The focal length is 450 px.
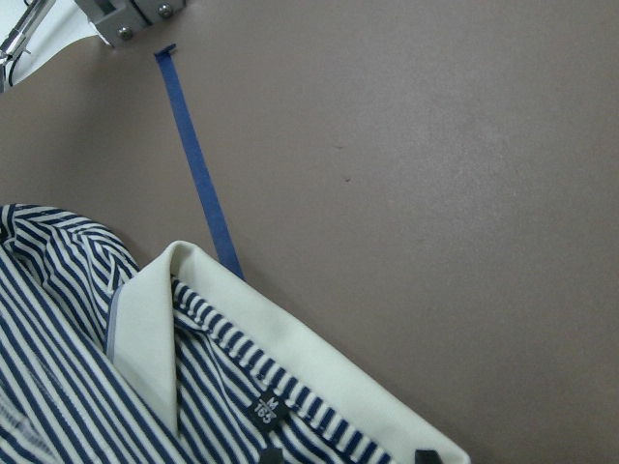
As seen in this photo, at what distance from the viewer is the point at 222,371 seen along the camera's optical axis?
0.637 ft

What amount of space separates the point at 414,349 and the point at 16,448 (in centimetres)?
16.7

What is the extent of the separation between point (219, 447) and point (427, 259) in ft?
0.397

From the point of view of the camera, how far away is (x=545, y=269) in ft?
0.623

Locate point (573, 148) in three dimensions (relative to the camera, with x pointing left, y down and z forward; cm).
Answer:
(-12.2, -3.8, 20.7)

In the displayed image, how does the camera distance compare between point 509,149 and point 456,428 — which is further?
point 509,149

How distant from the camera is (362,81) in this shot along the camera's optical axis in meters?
0.258

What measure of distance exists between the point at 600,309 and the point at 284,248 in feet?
0.460

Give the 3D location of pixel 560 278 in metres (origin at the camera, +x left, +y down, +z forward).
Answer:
(-0.104, 0.020, 0.187)

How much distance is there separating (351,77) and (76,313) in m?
0.198

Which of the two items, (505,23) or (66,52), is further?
(66,52)

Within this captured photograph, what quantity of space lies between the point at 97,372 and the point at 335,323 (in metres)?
0.106

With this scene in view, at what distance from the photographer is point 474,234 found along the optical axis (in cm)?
20.4

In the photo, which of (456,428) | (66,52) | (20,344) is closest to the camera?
(456,428)

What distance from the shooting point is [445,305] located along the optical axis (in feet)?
0.641

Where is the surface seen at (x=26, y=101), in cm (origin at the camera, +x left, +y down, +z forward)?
(21.8, -9.9, 34.2)

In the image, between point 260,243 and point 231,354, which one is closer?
point 231,354

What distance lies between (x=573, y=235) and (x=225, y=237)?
0.166 m

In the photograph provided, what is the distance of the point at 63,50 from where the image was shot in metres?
0.352

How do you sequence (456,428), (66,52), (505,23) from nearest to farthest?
(456,428) → (505,23) → (66,52)

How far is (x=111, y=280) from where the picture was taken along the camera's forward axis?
9.08 inches

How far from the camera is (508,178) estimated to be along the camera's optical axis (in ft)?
0.690

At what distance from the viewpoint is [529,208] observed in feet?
0.663
